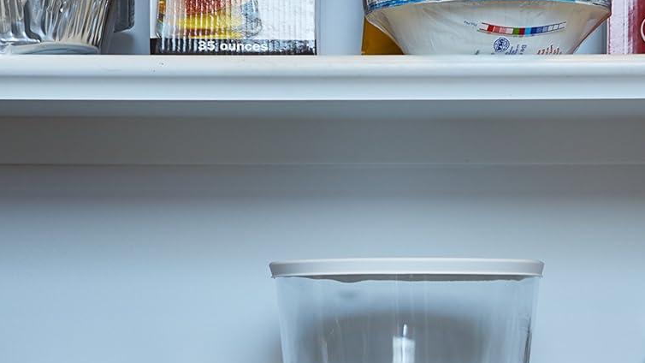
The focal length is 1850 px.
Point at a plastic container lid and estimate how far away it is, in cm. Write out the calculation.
Pixel: (406, 268)
Opposite edges: (270, 268), (542, 265)
Size in pixels = sqrt((542 - 270)^2 + (268 - 265)^2) = 272 px
True size ≈ 20.6 cm
Depth = focal length * true size / size in pixels = 1850 * 20.6 / 272 = 140.1 cm
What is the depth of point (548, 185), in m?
1.606
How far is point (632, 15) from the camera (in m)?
1.523
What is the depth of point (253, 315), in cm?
161.7
